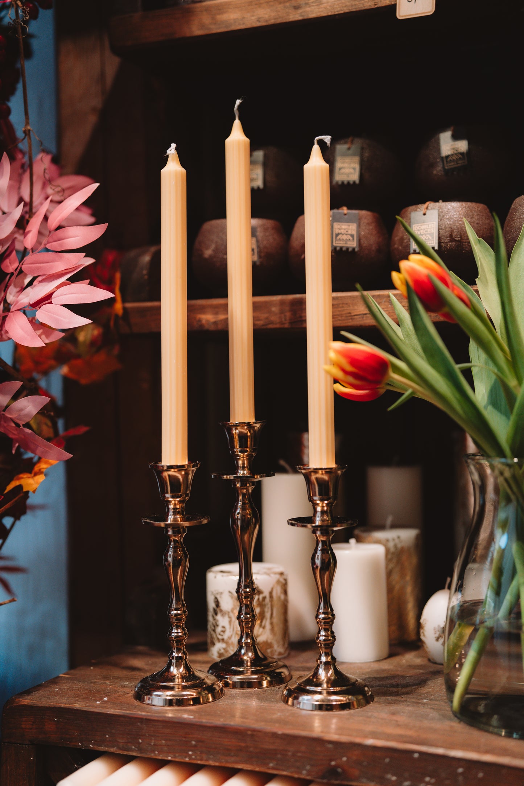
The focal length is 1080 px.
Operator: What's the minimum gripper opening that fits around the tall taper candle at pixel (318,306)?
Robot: I'd put it at 2 cm.
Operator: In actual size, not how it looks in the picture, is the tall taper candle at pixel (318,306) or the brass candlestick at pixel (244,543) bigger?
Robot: Larger one: the tall taper candle.
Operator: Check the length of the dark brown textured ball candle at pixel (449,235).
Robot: Maybe 9 cm.
